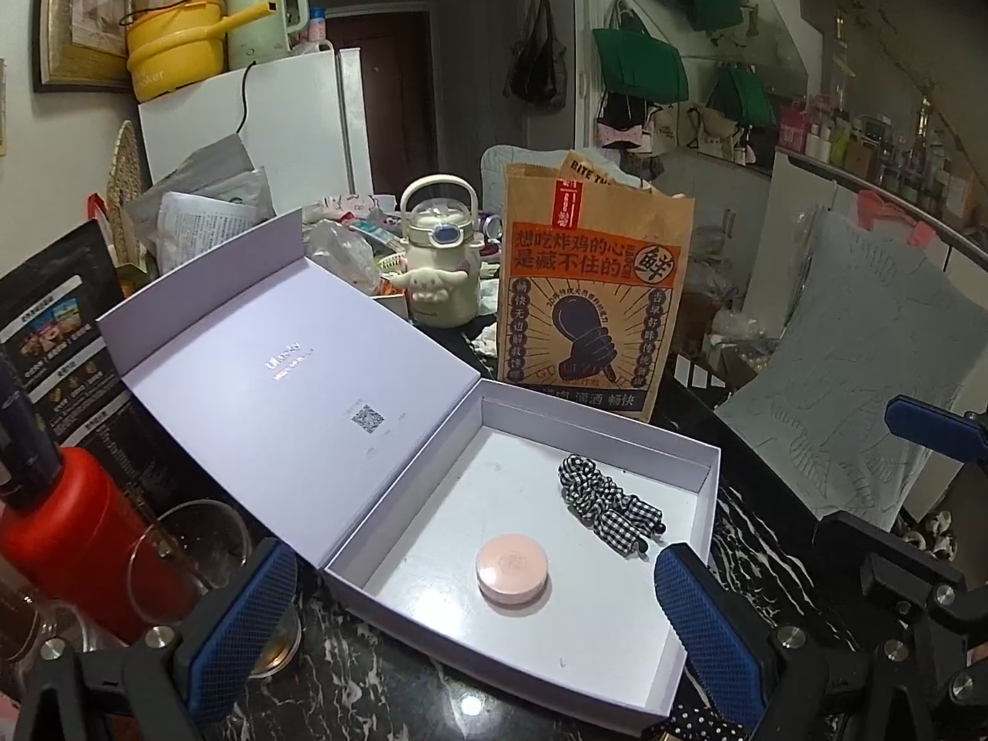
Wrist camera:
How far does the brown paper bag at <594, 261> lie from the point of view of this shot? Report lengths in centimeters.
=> Approximately 31.6 cm
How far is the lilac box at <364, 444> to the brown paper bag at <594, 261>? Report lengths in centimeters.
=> Approximately 22.3 cm
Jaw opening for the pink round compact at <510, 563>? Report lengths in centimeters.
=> Approximately 4.8 cm
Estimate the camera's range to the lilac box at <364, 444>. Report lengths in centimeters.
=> Approximately 31.0 cm
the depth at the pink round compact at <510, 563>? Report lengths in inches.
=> Approximately 11.3 in
